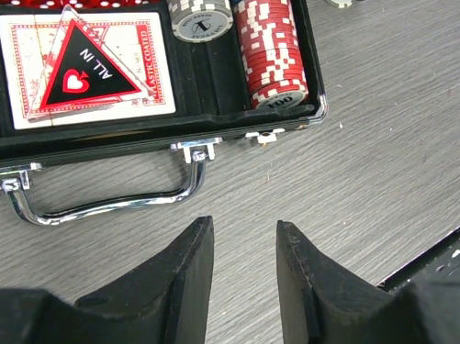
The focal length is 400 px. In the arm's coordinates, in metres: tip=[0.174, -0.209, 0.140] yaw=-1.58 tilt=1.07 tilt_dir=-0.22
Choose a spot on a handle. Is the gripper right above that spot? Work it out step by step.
Handle: pixel (16, 183)
Where the gripper would land: (177, 233)
Gap right in the image ≈ -0.092 m
Gap up in the image ≈ 0.025 m
Image right, in the arm's axes = (cos(yaw), sin(yaw)) = (cos(-1.58), sin(-1.58)) = (-0.009, -1.000)
Image up, in the arm's axes = (-sin(yaw), cos(yaw)) = (1.000, -0.009)
Move = gap right × image right + gap up × image up = -0.092 × (-0.009, -1.000) + 0.025 × (1.000, -0.009) = (0.026, 0.092) m
Target = tip + move = (0.174, -0.209) + (0.026, 0.092) = (0.200, -0.117) m
Distance to move = √(0.026² + 0.092²) = 0.096 m
Lined up (within 0.02 m)? 0.096 ≥ 0.02, so no
